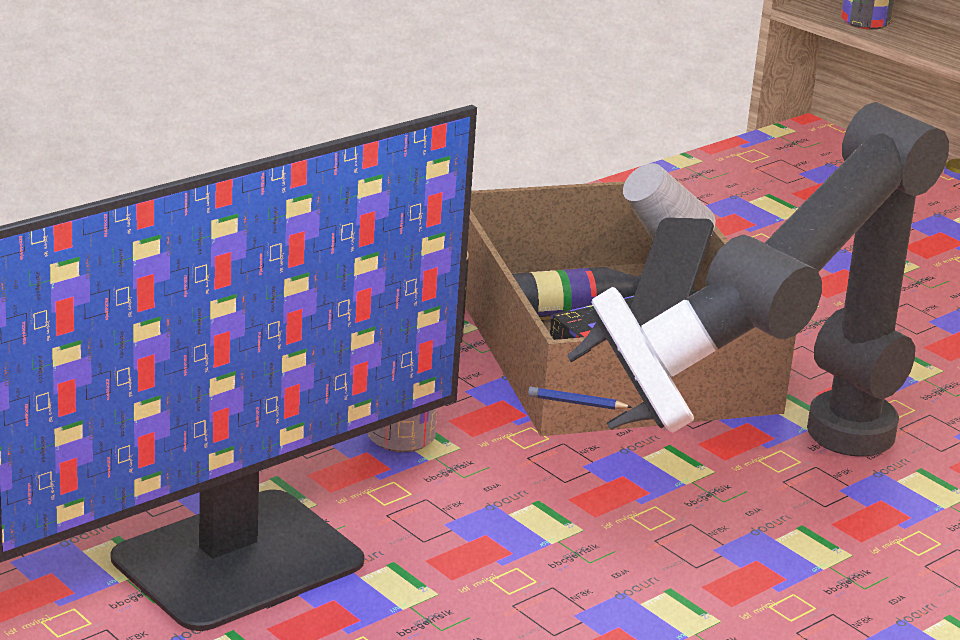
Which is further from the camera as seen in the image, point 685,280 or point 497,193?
point 497,193

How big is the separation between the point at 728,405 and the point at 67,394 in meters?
0.86

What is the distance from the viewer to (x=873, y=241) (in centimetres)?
247.3

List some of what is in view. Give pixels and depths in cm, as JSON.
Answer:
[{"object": "phone", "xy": [671, 266], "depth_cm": 267.2}]

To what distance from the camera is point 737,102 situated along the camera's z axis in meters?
5.74

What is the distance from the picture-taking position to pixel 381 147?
220.3 cm

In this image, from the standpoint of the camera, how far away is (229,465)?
88.43 inches

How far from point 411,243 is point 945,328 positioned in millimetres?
887

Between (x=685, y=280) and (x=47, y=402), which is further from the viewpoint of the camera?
(x=685, y=280)

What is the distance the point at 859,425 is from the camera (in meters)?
2.57

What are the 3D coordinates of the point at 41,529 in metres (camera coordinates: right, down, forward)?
(-0.410, 0.196, 2.123)

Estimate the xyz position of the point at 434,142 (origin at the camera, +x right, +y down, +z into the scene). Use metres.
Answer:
(-0.045, -0.176, 2.246)

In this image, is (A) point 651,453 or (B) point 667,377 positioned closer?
(B) point 667,377

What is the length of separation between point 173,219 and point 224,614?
0.41 metres

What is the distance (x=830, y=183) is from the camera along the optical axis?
2340mm

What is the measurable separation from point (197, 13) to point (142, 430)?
4020 millimetres

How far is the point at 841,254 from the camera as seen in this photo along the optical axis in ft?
9.98

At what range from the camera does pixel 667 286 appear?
2660 millimetres
